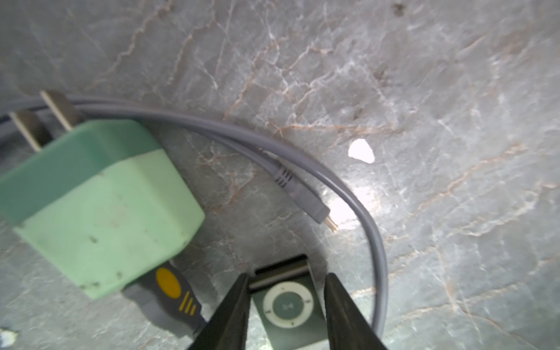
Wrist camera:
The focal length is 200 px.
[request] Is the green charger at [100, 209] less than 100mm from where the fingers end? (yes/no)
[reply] Yes.
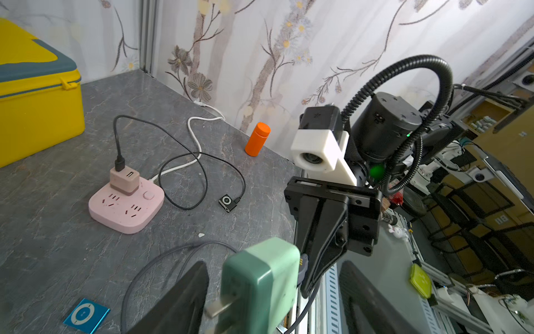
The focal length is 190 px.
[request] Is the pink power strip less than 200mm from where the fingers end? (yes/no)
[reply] No.
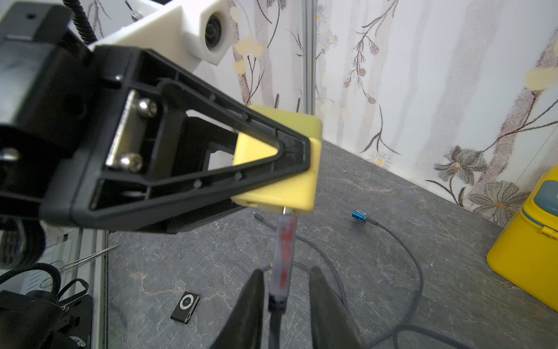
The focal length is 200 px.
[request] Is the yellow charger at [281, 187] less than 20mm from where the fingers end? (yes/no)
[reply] No.
